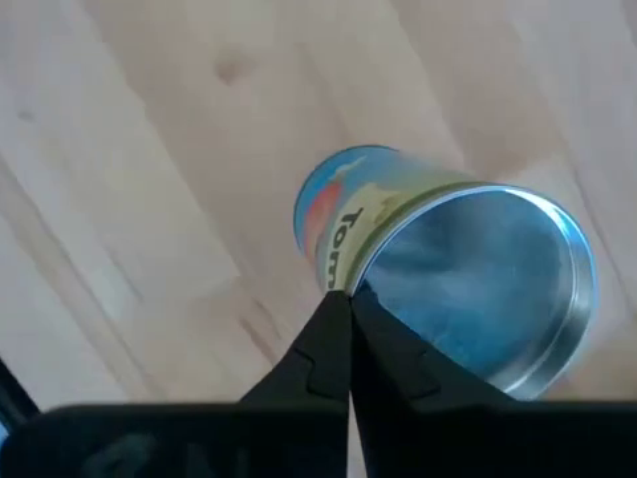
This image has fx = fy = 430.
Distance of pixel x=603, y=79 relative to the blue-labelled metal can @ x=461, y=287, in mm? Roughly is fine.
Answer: 147 mm
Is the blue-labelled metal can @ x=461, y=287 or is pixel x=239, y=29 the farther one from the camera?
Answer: pixel x=239, y=29
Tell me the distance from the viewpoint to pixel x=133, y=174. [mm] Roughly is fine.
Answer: 248 mm
